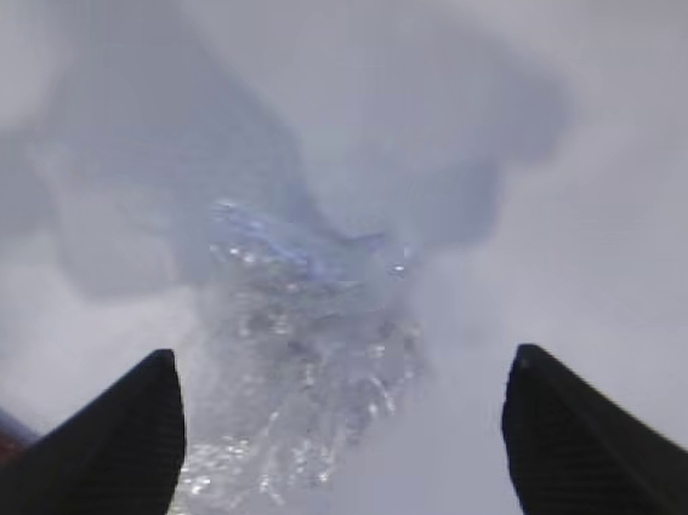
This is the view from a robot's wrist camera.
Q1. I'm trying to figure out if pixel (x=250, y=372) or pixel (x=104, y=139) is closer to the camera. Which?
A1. pixel (x=104, y=139)

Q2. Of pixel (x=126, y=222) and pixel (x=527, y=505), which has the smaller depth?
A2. pixel (x=527, y=505)

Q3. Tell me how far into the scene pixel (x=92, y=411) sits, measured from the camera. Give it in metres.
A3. 0.092

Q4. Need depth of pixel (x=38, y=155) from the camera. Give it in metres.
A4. 0.146

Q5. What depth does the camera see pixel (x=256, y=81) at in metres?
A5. 0.152

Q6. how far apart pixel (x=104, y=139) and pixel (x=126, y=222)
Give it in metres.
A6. 0.021

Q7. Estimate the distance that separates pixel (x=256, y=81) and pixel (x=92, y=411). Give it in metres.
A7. 0.092

